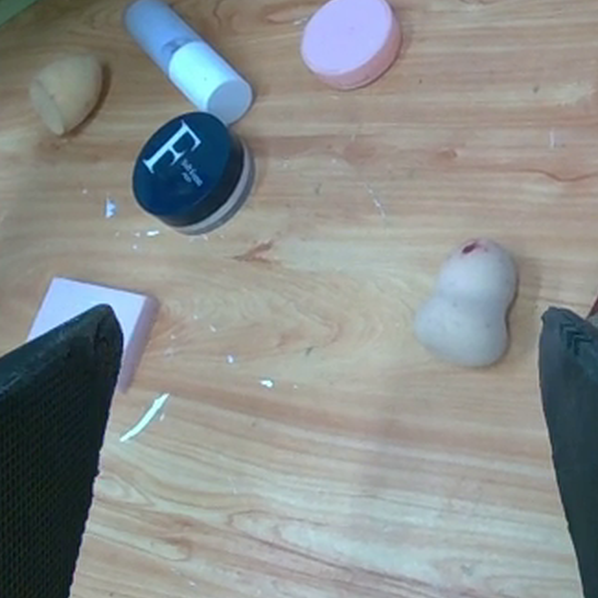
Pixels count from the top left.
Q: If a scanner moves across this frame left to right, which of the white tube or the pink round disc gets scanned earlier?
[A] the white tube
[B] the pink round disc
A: [A] the white tube
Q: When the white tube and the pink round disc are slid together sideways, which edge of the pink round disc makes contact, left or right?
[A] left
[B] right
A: [A] left
